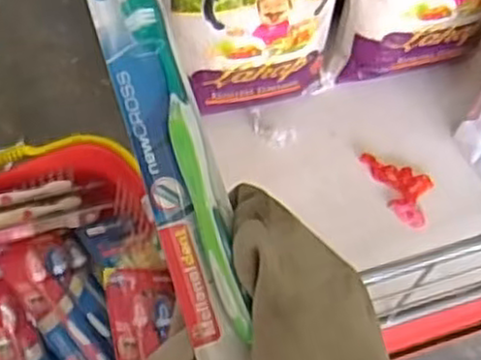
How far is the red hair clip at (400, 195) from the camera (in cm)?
97.8
